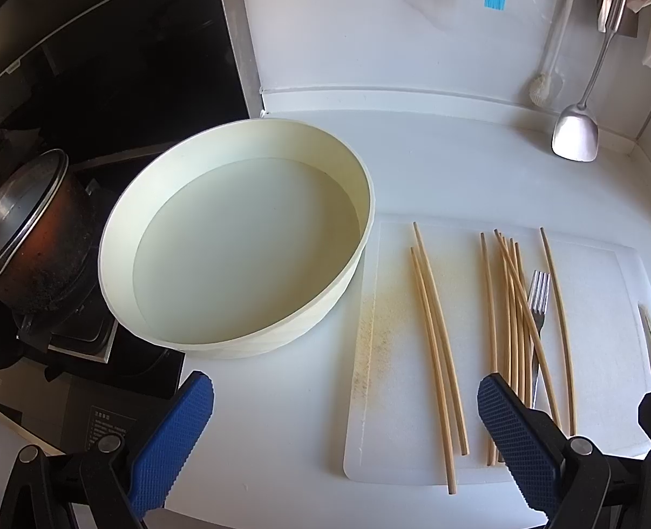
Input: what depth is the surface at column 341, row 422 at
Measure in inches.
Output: 10.2 in
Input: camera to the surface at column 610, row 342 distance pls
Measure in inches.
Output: 10.0 in
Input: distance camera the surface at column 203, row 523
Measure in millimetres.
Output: 220 mm
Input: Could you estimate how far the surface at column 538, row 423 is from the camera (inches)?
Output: 2.7 in
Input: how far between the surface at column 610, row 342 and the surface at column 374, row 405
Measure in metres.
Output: 0.273 m
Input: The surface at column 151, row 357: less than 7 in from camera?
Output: no
